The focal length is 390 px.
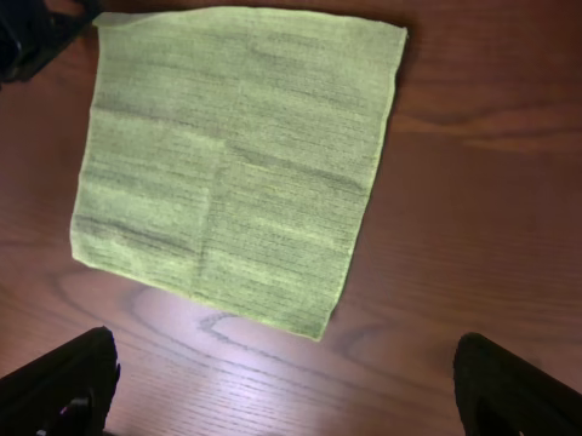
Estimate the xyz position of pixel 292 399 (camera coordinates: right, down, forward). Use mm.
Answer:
(2, 186, 404)

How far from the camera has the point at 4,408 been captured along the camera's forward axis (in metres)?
0.058

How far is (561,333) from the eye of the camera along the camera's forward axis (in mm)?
355

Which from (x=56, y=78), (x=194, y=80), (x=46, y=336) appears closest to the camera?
(x=194, y=80)

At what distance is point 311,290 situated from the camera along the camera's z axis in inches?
15.35

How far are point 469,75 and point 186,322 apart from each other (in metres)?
0.368

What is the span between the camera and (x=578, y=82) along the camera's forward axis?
337mm

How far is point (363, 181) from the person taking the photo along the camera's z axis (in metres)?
0.373

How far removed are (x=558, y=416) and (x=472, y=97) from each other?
34.3cm

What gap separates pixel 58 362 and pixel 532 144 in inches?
15.19

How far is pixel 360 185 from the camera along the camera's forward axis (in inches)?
14.70

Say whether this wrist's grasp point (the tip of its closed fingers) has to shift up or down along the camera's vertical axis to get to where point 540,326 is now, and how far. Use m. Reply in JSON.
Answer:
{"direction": "down", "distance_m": 0.064}

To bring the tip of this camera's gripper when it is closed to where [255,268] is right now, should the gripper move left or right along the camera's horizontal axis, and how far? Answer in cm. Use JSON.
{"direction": "left", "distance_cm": 3.4}

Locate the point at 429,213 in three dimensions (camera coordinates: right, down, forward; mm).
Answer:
(128, -4, 367)

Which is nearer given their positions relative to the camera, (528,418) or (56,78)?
(528,418)

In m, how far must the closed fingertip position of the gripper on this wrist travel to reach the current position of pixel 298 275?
0.297

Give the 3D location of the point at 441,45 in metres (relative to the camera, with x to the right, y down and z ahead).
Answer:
(0.135, -0.155, 0.352)

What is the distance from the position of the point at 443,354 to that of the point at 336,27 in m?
0.324

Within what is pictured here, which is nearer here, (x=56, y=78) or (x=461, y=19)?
(x=461, y=19)

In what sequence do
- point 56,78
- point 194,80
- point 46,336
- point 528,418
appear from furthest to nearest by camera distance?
point 46,336
point 56,78
point 194,80
point 528,418

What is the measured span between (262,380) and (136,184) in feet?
0.805

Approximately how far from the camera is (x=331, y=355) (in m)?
0.394

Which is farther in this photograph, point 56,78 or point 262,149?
point 56,78

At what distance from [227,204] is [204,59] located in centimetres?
14.6

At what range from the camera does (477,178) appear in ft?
1.171

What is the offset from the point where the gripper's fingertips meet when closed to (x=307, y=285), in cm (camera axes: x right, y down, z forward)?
(1.8, 3.2, 29.5)

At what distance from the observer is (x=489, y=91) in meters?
0.349
